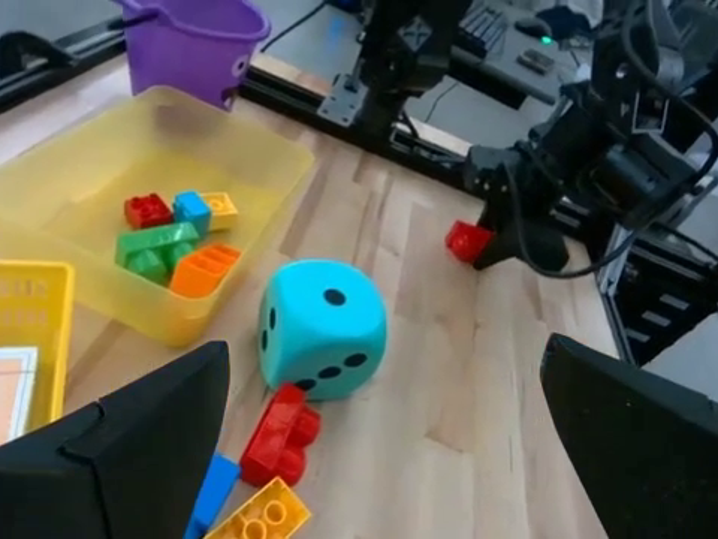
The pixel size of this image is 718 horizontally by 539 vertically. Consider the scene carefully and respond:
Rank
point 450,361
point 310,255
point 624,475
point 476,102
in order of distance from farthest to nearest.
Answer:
point 476,102, point 310,255, point 450,361, point 624,475

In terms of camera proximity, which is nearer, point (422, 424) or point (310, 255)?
point (422, 424)

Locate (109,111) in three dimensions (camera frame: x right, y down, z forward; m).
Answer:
(-0.234, -0.148, 0.445)

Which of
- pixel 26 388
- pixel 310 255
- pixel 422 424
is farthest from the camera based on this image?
pixel 310 255

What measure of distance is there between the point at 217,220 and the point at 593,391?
1.373 ft

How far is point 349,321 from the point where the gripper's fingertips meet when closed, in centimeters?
23.0

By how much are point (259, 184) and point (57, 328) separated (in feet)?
0.911

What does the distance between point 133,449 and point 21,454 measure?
1.3 cm

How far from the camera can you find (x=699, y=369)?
217.5 cm

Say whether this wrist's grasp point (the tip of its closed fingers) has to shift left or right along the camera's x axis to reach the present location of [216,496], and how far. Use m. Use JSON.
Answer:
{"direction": "left", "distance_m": 0.088}

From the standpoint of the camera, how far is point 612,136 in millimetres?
466

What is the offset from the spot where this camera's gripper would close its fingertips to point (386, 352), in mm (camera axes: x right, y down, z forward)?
(18, 55, 330)

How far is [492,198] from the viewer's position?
0.524 metres

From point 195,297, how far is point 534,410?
12.67 inches

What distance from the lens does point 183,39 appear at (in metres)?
0.476

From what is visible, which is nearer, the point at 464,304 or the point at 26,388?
the point at 26,388

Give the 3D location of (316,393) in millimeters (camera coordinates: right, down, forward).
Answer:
(-33, 93, 365)

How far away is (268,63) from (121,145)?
0.380 meters

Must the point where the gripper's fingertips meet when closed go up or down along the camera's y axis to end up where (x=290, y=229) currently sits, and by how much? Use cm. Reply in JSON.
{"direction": "up", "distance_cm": 6.2}

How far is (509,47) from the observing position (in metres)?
1.191

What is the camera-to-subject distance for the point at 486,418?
0.427 metres

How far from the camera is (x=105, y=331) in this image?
35.4cm

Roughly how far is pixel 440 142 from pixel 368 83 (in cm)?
18.1

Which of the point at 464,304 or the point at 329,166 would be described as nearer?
the point at 464,304

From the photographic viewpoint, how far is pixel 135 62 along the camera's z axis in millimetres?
511

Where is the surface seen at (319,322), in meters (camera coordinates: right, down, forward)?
(-0.027, 0.036, 0.329)

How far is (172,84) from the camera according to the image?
513 millimetres
